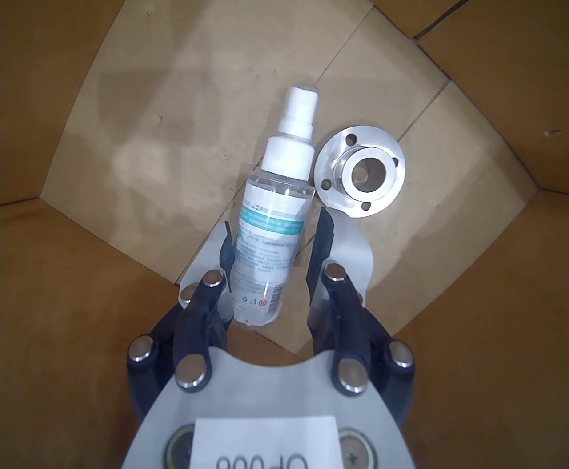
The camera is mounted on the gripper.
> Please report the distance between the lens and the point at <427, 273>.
0.156m
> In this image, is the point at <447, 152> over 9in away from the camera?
No
